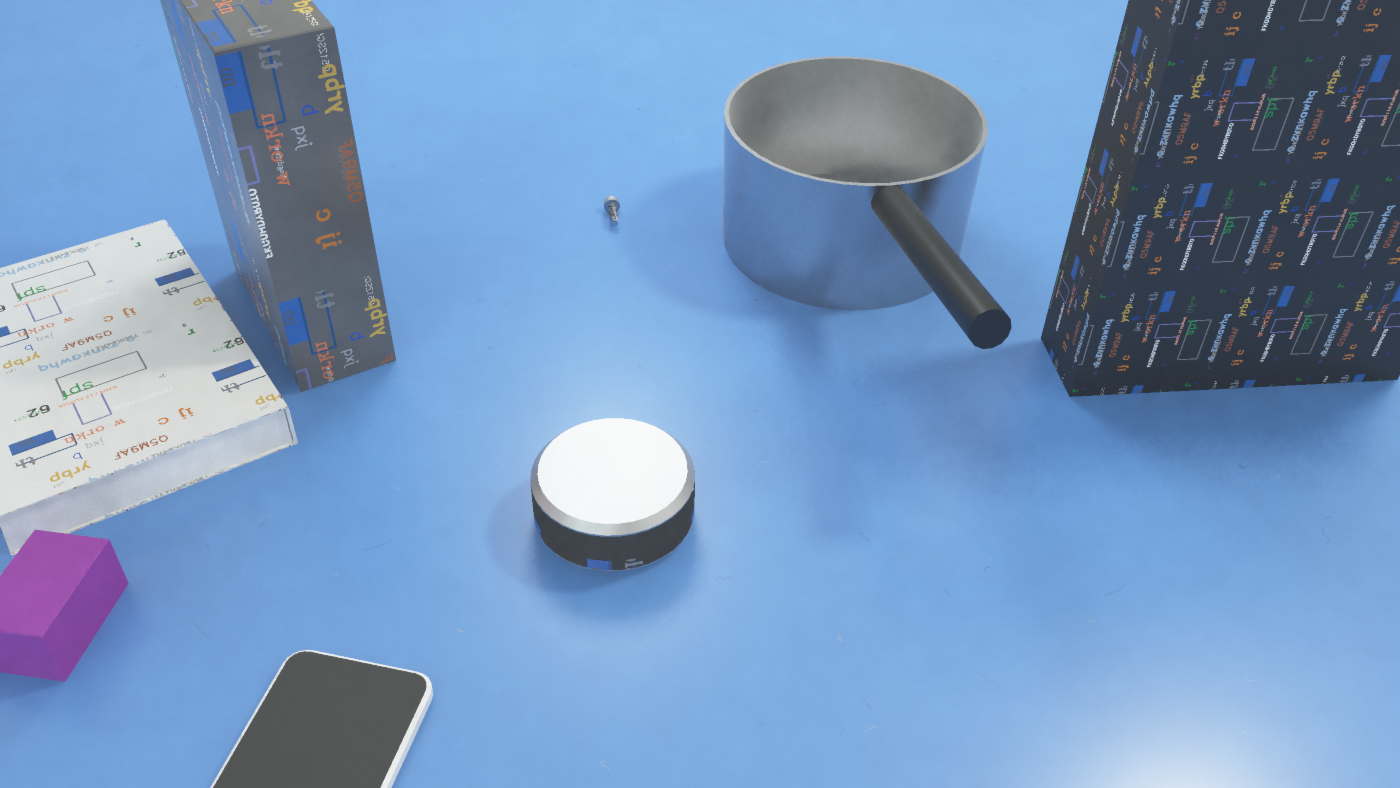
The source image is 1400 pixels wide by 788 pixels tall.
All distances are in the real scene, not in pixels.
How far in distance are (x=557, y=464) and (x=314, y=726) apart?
173 millimetres

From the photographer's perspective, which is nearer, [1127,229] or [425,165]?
[1127,229]

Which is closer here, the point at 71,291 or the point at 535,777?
the point at 535,777

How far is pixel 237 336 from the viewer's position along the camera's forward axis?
71.9cm

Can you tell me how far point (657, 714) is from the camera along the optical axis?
0.564m

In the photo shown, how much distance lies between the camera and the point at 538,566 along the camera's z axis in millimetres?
629

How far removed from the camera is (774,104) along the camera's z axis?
2.830 feet

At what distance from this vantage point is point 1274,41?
59.2cm

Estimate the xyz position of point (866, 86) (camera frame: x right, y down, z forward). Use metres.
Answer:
(0.118, -0.217, 0.869)

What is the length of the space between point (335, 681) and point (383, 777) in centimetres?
5.8

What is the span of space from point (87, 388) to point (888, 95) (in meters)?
0.548

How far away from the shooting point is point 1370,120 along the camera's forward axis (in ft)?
2.057

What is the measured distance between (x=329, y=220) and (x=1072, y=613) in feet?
1.446

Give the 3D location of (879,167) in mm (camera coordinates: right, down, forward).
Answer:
(132, -166, 904)

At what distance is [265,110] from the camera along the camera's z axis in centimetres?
61.3

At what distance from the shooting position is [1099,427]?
2.352 feet

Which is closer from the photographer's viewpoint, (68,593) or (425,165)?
(68,593)

